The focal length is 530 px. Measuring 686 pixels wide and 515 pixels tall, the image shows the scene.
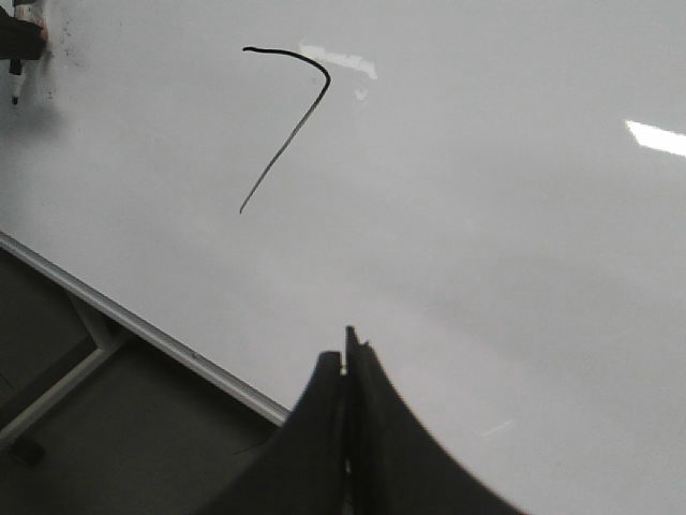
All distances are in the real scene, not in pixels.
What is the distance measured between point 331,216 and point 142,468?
3.246 feet

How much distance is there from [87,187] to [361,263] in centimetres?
31.8

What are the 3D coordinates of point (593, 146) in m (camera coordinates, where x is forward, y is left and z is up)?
(0.313, -0.149, 0.058)

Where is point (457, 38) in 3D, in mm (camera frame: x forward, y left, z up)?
(346, -76, 135)

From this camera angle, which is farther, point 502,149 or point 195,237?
point 195,237

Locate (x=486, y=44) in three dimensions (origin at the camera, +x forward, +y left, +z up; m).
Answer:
(0.337, -0.093, 0.127)

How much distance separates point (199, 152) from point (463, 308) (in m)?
0.26

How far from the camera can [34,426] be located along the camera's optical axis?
1176 millimetres

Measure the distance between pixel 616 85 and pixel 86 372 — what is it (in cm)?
126.8

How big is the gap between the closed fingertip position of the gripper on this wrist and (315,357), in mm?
322

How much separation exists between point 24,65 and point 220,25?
267 mm

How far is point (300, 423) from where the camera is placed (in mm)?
83

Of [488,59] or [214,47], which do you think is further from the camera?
[214,47]

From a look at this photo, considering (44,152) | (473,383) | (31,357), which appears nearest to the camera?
(473,383)

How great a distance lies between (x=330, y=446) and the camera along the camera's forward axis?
0.08 m

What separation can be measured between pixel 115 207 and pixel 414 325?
32.7cm

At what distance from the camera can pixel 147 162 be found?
1.639ft

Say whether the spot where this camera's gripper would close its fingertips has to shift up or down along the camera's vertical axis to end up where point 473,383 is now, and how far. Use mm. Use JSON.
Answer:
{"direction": "down", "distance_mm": 64}

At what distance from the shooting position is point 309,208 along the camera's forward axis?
1.374 ft

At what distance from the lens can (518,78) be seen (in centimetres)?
33.0

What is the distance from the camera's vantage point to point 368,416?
3.33 inches

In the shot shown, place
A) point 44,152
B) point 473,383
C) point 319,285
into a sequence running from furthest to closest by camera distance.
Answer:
point 44,152 → point 319,285 → point 473,383

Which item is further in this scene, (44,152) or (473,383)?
(44,152)

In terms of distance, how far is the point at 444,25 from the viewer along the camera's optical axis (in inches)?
13.75

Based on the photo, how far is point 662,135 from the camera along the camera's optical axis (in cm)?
29.5

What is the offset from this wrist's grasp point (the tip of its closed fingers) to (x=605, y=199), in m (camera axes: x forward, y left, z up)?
(0.197, -0.153, 0.059)

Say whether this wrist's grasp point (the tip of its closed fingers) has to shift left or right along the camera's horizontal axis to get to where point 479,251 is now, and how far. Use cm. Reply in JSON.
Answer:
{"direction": "right", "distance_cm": 9.1}
